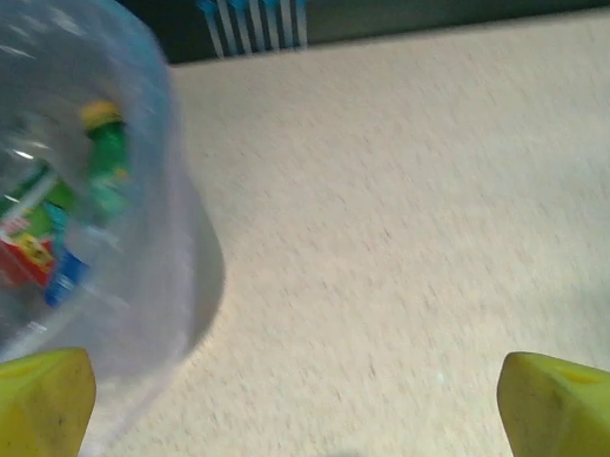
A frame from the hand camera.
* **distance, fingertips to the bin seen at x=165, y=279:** 6.2 in
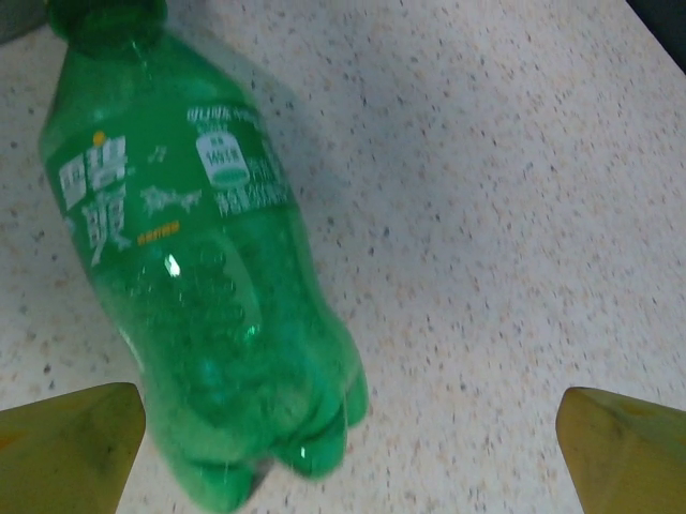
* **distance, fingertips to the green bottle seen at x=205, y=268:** 1.8 in
